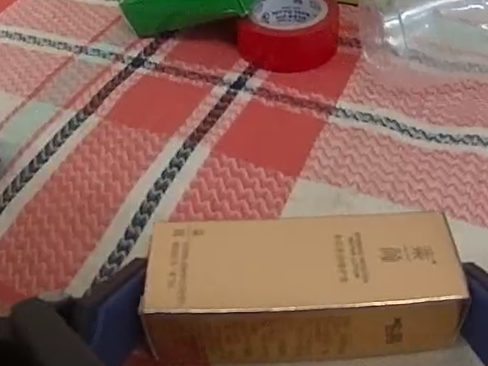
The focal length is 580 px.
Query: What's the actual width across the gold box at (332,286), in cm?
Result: approximately 3.4 centimetres
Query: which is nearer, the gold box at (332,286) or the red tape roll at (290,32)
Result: the gold box
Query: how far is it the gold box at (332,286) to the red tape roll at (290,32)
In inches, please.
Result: approximately 5.5 inches
